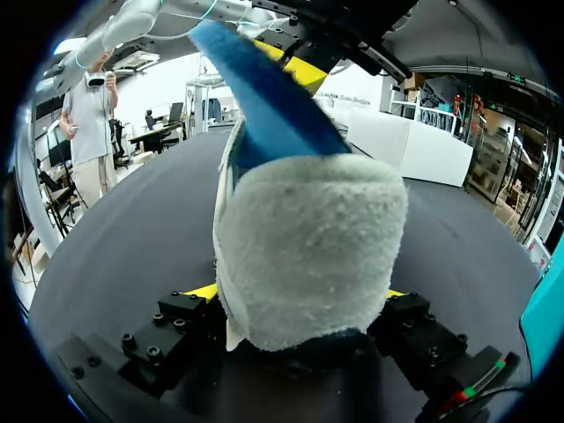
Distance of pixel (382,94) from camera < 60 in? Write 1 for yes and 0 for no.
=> 0
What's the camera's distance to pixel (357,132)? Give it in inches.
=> Approx. 22.9 in.
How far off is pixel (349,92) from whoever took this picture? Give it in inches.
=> Approx. 138.4 in.
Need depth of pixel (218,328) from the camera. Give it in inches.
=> Approx. 3.0 in.
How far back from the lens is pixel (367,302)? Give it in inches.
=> Approx. 2.3 in.
